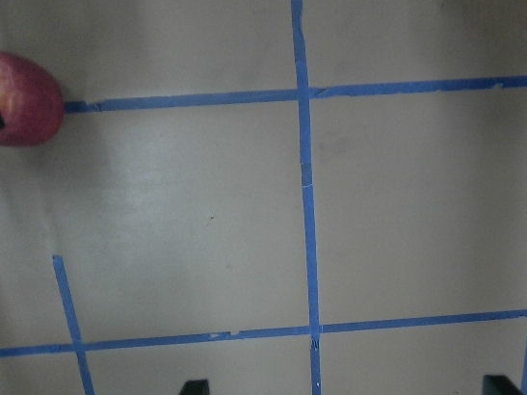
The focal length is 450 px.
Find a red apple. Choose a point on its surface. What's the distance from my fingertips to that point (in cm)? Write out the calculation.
Where the fingertips would meet: pixel (343, 387), depth ≈ 16.0 cm
Red apple: pixel (31, 95), depth ≈ 33.2 cm
Forward = object depth - fingertip depth = 33.2 - 16.0 = 17.2 cm
Right of the fingertips ≈ -22.0 cm
Down from the fingertips ≈ -15.5 cm
Distance = sqrt(forward^2 + right^2 + down^2) = sqrt(17.2^2 + (-22.0)^2 + (-15.5)^2) = 31.9 cm
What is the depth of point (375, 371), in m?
0.494
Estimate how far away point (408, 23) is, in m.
0.383
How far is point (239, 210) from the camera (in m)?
0.428
